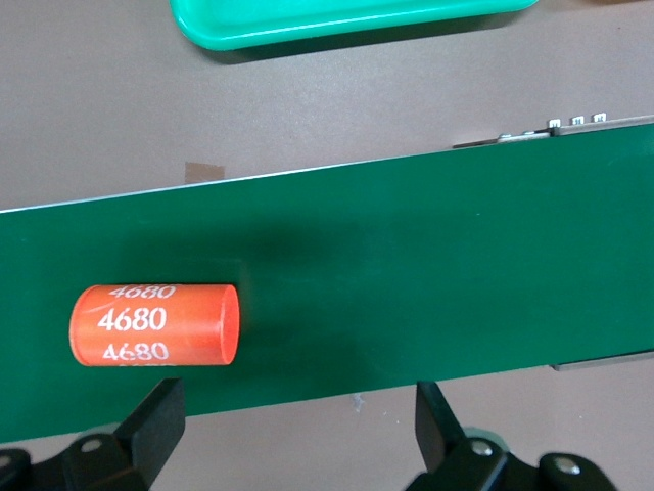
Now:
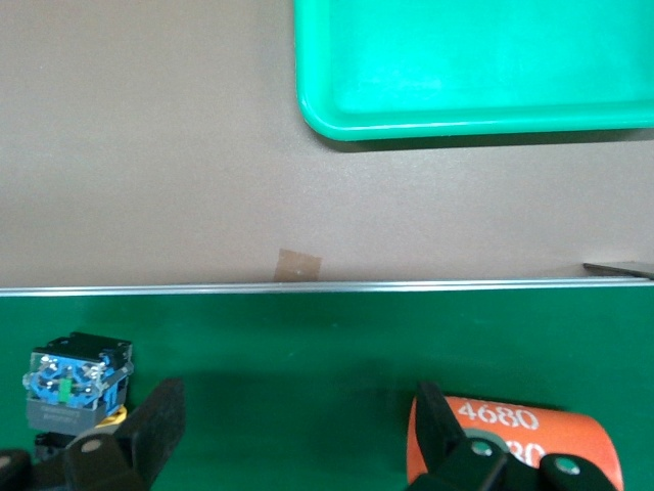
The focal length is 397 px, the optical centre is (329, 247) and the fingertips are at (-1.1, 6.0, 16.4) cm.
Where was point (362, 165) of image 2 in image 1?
[248, 74]
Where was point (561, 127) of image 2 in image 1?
[415, 19]
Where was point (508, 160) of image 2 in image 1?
[379, 57]
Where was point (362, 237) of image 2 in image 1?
[258, 143]
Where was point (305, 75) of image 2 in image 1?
out of view
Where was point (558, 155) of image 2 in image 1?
[423, 49]
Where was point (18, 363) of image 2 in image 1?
out of view
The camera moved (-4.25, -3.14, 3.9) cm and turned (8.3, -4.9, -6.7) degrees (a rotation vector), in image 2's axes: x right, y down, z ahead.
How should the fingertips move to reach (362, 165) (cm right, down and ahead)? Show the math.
In image 1: (248, 74)
Lens distortion: small
Without the rotation = (248, 74) rotated by (-8.3, 4.9, 6.7) degrees = (302, 135)
Shift in x = 302 − 362 = -60 px
Pixels from centre = 302 − 329 = -27 px
Depth = (focal length × move right − pixels from centre × move ahead) / shift = (397 × (-4.25) − (-27) × 3.9) / (-60) = (-1687.25 − (-105.3)) / (-60) = -1581.95 / (-60) = 26.4 cm
Right of the camera = (x − centre x) × depth / focal length = (362 − 329) × 26.4 / 397 = 2.2 cm
Down from the camera = (y − centre y) × depth / focal length = (165 − 247) × 26.4 / 397 = -5.5 cm
Offset = (right, down, depth) − fingertips = (2.2, -5.5, 26.4) − (-1.1, 6.0, 16.4) = (3.3, -11.5, 10.0) cm
Between the fingers? no
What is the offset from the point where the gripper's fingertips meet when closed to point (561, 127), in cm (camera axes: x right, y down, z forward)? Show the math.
In image 1: (415, 19)
Lens distortion: small
Without the rotation = (415, 19) rotated by (-8.3, 4.9, 6.7) degrees = (466, 98)
Shift in x = 466 − 561 = -95 px
Pixels from centre = 466 − 329 = 137 px
Depth = (focal length × move right − pixels from centre × move ahead) / shift = (397 × (-4.25) − 137 × 3.9) / (-95) = (-1687.25 − 534.3) / (-95) = -2221.55 / (-95) = 23.4 cm
Right of the camera ≈ 13.9 cm
Down from the camera ≈ -7.1 cm
Offset = (right, down, depth) − fingertips = (13.9, -7.1, 23.4) − (-1.1, 6.0, 16.4) = (15.0, -13.1, 7.0) cm
Between the fingers? no
